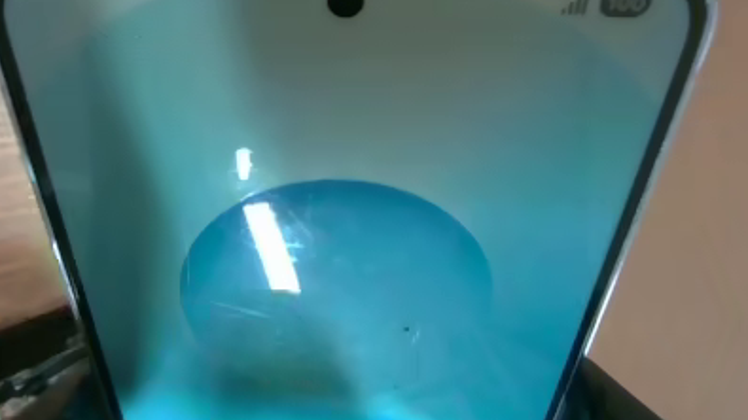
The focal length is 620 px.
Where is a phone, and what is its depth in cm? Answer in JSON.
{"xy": [345, 108], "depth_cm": 6.7}
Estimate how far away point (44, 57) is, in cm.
6.3
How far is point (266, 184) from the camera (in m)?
0.072
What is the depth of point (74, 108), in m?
0.066
